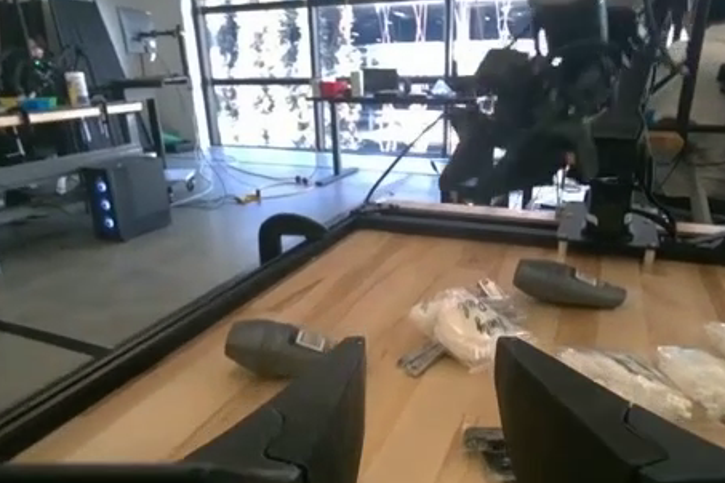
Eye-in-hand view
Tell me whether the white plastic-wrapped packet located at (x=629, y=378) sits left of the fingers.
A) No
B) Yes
A) No
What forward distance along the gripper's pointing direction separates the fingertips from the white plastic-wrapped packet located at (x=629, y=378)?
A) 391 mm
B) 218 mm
B) 218 mm
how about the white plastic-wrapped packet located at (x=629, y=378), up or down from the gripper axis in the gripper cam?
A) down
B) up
A) down
